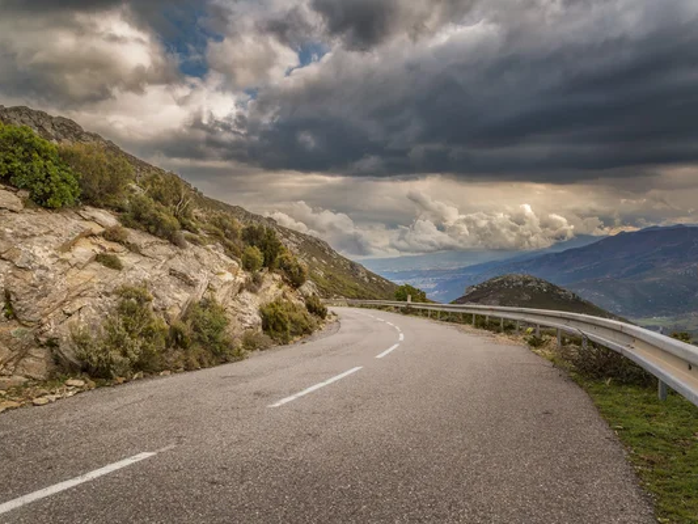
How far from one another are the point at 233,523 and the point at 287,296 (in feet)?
60.7

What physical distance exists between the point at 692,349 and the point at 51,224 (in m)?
11.5

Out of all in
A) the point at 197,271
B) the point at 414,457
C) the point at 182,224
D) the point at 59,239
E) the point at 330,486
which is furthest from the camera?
the point at 182,224

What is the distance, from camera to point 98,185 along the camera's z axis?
1224 centimetres

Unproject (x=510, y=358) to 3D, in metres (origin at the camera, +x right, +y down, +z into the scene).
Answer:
(3.92, 2.35, 10.73)

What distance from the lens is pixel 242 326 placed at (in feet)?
46.8

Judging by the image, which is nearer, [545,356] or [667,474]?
[667,474]

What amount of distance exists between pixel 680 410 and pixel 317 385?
16.6 feet

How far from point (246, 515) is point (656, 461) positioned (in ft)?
12.1

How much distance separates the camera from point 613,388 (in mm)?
7394

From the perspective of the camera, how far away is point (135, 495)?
3304 mm

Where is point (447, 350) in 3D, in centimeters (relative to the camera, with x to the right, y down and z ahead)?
(267, 241, 1201)

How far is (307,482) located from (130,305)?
7694 mm

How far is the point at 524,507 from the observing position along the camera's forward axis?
10.2 ft

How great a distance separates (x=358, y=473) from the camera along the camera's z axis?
12.0 ft

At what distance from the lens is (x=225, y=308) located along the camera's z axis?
14.0 metres

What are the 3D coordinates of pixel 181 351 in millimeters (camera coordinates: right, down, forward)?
(-3836, 2060, 10248)

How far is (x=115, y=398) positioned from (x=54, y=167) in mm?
6750

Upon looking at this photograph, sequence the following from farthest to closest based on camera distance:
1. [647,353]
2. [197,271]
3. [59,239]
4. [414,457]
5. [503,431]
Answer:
[197,271]
[59,239]
[647,353]
[503,431]
[414,457]

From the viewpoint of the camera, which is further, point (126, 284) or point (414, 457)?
point (126, 284)

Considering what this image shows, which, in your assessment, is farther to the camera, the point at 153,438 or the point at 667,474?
the point at 153,438

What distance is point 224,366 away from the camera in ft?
33.0

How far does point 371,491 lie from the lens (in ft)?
10.9
